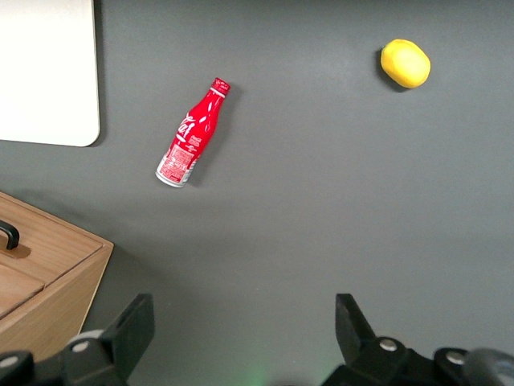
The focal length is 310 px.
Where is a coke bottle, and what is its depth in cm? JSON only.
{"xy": [192, 135], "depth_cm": 47.8}
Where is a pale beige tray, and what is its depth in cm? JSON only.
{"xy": [45, 72], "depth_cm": 51.3}
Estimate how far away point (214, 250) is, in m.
0.578
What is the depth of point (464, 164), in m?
0.530
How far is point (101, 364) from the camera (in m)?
0.094
